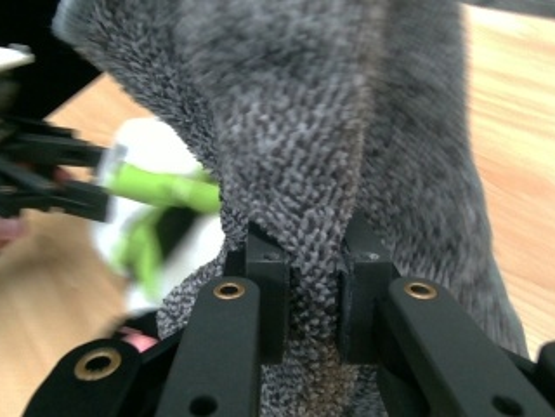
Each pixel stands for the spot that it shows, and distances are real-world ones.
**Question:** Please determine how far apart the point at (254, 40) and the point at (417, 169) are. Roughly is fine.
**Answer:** ~52 mm

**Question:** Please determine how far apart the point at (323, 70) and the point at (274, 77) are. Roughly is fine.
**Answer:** ~10 mm

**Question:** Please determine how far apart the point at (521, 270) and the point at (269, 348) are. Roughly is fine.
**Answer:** ~225 mm

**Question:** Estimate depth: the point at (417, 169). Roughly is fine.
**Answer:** ~98 mm

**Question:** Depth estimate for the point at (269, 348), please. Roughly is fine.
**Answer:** ~77 mm

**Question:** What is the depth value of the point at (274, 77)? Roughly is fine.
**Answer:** ~76 mm

